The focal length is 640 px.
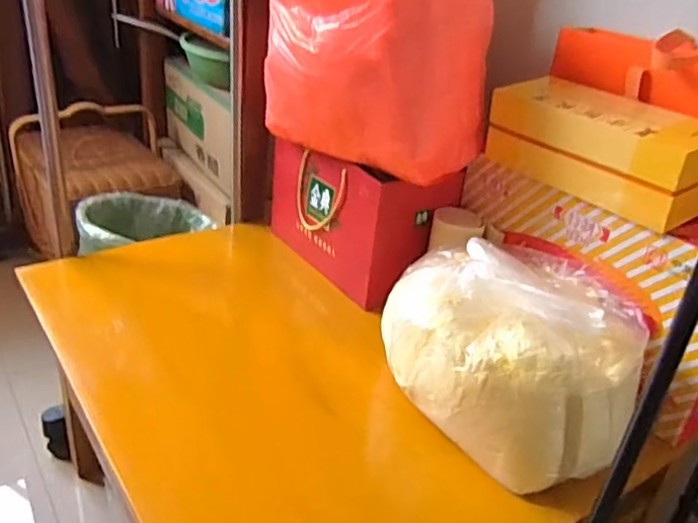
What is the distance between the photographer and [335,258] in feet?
3.395

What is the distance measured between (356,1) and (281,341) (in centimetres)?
46.8

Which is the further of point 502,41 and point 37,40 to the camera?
point 502,41

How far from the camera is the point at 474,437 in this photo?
0.694 meters

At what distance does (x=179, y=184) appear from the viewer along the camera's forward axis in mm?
1465

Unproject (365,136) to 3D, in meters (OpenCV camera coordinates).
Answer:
(0.022, -0.172, 0.872)

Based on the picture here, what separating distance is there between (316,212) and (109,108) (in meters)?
0.756

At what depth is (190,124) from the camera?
1485mm

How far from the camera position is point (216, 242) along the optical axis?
1154 mm

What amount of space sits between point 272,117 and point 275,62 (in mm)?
110

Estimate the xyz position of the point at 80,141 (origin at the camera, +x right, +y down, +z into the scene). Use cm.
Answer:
(-68.9, -30.8, 163.0)

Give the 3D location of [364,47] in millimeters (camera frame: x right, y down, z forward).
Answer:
(19, -272, 802)

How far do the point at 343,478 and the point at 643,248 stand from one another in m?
0.449

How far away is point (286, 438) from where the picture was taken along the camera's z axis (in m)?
0.722

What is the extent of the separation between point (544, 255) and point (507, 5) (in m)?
0.499

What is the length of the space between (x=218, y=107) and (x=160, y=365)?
737 mm

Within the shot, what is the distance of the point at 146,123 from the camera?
1.607m

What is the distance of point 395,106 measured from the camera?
32.36 inches

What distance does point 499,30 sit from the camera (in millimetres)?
1130

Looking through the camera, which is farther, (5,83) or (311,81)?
(5,83)

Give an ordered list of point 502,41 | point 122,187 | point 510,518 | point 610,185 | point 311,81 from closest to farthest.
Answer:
point 510,518 < point 610,185 < point 311,81 < point 502,41 < point 122,187

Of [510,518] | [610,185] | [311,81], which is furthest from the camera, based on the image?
[311,81]

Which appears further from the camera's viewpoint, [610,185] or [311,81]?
[311,81]
